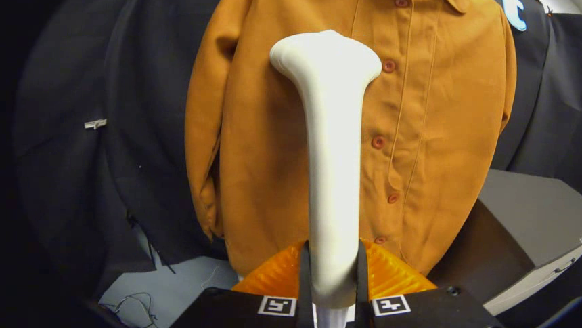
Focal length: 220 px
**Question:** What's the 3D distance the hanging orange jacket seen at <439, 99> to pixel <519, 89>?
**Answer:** Around 852 mm.

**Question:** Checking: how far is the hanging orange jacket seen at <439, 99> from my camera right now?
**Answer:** Around 205 mm.

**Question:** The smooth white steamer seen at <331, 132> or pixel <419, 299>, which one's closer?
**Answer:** Pixel <419, 299>.

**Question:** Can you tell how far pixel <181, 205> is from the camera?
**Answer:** Around 897 mm.

